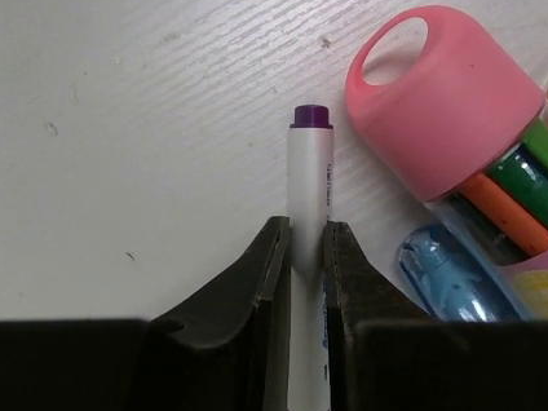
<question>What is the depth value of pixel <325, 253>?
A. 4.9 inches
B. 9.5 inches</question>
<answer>A.</answer>
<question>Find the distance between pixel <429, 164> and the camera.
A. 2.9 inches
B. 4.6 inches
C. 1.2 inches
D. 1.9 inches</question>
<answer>B.</answer>
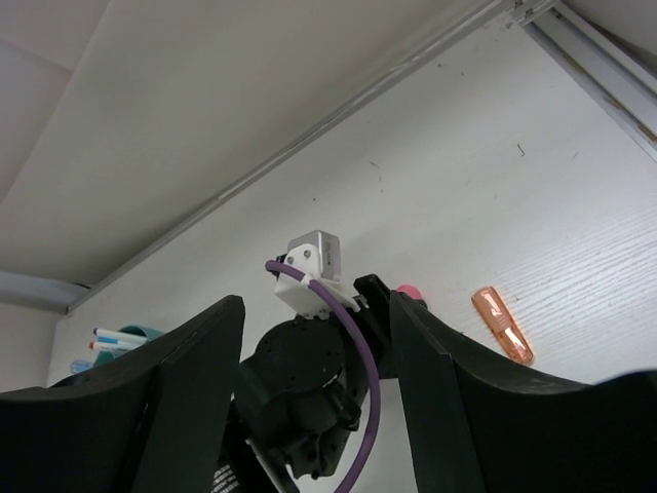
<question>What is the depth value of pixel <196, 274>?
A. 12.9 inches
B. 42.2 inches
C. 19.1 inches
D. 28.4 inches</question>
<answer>D.</answer>
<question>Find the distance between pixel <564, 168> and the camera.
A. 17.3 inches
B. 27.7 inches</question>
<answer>A.</answer>
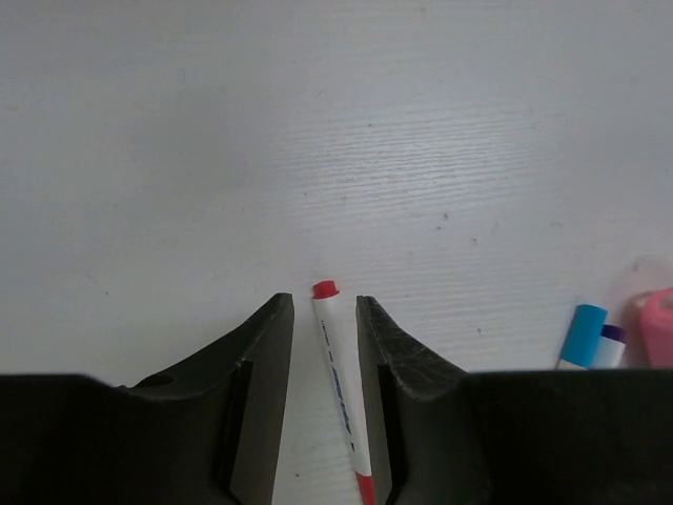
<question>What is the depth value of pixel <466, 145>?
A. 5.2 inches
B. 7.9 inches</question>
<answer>B.</answer>
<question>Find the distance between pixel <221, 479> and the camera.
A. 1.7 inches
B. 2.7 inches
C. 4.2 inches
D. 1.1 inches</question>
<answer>B.</answer>
